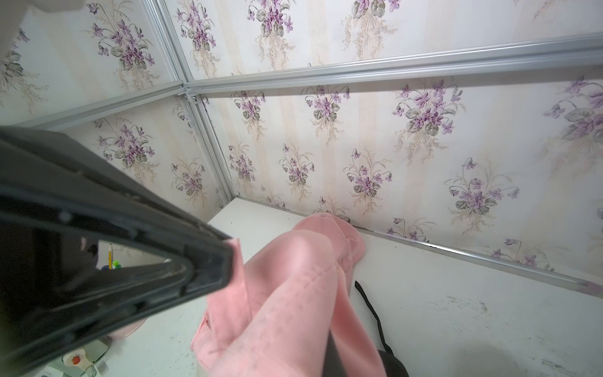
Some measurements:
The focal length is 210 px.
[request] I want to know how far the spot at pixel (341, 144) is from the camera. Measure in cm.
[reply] Roughly 54.4 centimetres from the viewpoint.
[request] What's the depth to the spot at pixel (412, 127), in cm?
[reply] It's roughly 44.7 centimetres from the lens.
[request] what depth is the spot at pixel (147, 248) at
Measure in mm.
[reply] It's about 64 millimetres away.
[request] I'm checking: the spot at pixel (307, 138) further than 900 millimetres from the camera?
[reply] No.
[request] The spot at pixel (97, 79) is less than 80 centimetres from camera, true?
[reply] Yes.
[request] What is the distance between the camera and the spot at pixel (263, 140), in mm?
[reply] It's about 655 millimetres away.
